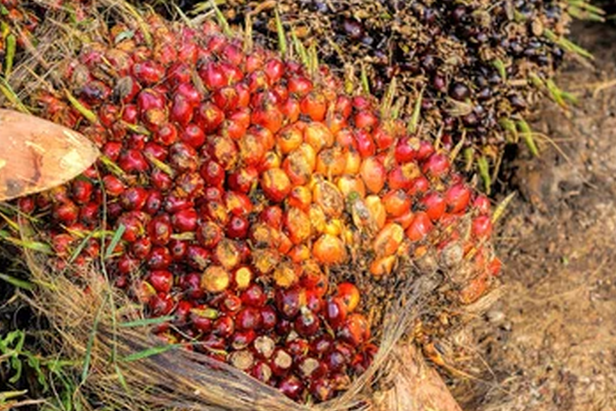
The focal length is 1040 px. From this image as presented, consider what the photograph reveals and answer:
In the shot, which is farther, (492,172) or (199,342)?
(492,172)

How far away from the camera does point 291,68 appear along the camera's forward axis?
2.85 m

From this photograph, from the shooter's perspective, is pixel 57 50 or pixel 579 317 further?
pixel 579 317

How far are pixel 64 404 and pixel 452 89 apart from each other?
1544mm

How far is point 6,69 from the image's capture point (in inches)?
111

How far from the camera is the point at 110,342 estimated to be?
2.55 m

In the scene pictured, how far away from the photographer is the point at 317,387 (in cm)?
258

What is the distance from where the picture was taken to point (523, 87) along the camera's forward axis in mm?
3454

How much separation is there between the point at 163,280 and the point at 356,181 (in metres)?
0.56

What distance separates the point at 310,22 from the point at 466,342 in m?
1.07

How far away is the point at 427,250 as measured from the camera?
2726 mm

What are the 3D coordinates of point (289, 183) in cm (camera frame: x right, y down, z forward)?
(-5, -5, 260)

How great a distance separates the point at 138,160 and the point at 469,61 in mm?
1266

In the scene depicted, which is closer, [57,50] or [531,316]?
[57,50]

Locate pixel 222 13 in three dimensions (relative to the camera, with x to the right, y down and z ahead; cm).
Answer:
(-26, -58, 319)

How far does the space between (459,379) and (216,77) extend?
124 cm

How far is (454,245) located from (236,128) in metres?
0.64

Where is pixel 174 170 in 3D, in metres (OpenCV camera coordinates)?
(-0.33, -0.09, 2.58)

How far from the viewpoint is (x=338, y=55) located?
3219 millimetres

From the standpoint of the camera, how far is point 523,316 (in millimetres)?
3449

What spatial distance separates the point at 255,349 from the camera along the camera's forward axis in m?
2.55
